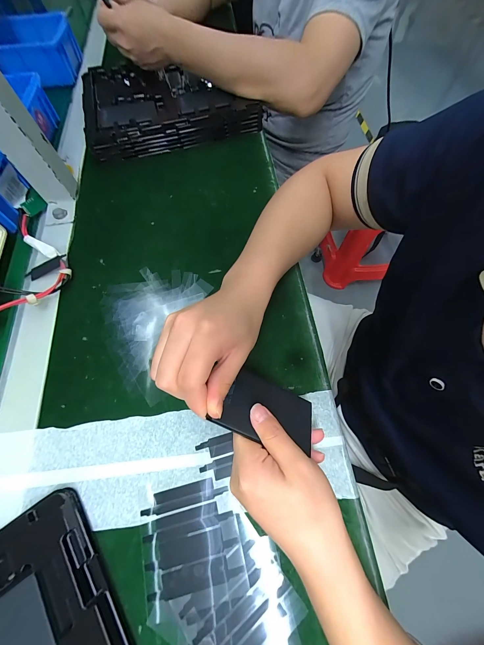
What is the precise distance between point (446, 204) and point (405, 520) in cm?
43.1

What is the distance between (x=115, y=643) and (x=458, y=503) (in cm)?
27.9

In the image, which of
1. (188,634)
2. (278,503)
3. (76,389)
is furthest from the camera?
(76,389)

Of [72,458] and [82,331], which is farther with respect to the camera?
[82,331]

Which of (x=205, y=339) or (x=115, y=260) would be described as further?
(x=115, y=260)

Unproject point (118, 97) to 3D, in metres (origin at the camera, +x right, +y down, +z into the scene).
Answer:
(-0.203, -0.370, 0.413)

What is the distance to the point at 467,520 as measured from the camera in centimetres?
19.3

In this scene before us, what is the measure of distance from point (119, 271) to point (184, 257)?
3.31 inches

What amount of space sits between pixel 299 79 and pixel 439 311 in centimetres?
38.9

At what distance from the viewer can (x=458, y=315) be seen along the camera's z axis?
0.646ft

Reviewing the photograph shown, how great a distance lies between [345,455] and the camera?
0.234m

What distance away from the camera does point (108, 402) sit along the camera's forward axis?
0.851 ft

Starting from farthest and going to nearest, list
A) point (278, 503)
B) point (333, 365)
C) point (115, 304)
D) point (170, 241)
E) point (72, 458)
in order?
1. point (333, 365)
2. point (170, 241)
3. point (115, 304)
4. point (72, 458)
5. point (278, 503)

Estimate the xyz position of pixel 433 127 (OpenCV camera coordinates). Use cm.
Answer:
(16.1, -16.5, 21.2)

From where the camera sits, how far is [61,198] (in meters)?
0.355

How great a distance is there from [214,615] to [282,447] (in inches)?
5.79

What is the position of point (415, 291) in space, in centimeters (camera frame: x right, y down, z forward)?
(16.9, -3.1, 24.4)

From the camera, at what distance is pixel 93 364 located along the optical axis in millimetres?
276

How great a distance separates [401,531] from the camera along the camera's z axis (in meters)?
0.365

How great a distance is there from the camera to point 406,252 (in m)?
0.248

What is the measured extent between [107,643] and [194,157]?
538mm

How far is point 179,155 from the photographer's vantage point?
0.407 m
